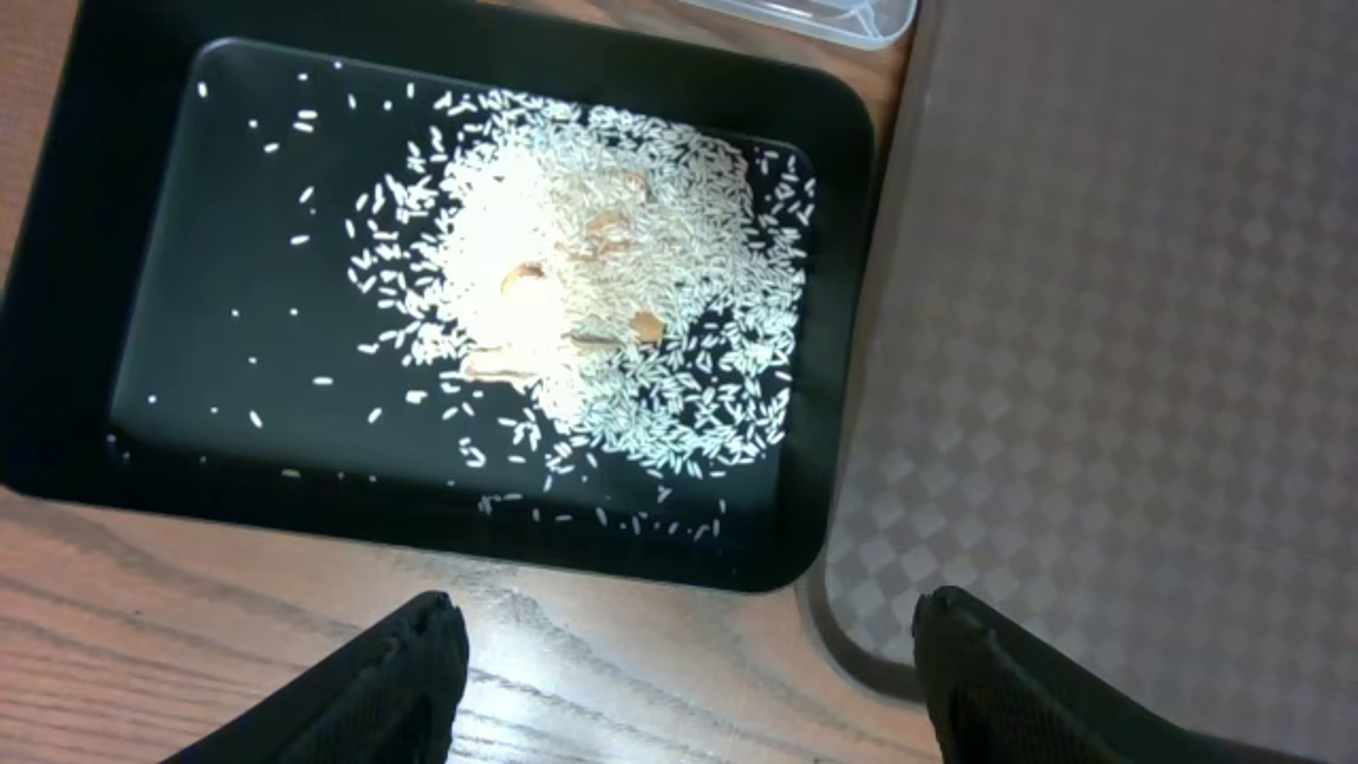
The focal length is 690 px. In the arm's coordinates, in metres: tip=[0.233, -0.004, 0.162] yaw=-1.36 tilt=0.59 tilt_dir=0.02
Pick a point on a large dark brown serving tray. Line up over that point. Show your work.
Large dark brown serving tray: at (1123, 319)
Where the gripper would land: (624, 524)
Error right in the image ≈ 0.211 m
Error up in the image ≈ 0.086 m
Image right, in the arm's axes = (cos(yaw), sin(yaw)) = (cos(-1.36), sin(-1.36)) = (0.209, -0.978)
Image up, in the arm's axes = (-sin(yaw), cos(yaw)) = (0.978, 0.209)
Move = error right · image right + error up · image up = 0.211 · (0.209, -0.978) + 0.086 · (0.978, 0.209) = (0.128, -0.188) m
Goal = tip + move = (0.233, -0.004) + (0.128, -0.188) = (0.361, -0.192) m
Distance to move = √(0.128² + (-0.188)²) = 0.227 m
Lined up already (within 0.02 m)? 0.227 ≥ 0.02, so no
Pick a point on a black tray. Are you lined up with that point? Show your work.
Black tray: at (128, 383)
Where the gripper would land: (624, 524)
Error right in the image ≈ -0.183 m
Error up in the image ≈ 0.050 m
Image right, in the arm's axes = (cos(yaw), sin(yaw)) = (cos(-1.36), sin(-1.36)) = (0.209, -0.978)
Image up, in the arm's axes = (-sin(yaw), cos(yaw)) = (0.978, 0.209)
Move = error right · image right + error up · image up = -0.183 · (0.209, -0.978) + 0.050 · (0.978, 0.209) = (0.011, 0.189) m
Goal = tip + move = (0.233, -0.004) + (0.011, 0.189) = (0.244, 0.185) m
Distance to move = √(0.011² + 0.189²) = 0.189 m
Lined up (within 0.02 m)? 0.189 ≥ 0.02, so no
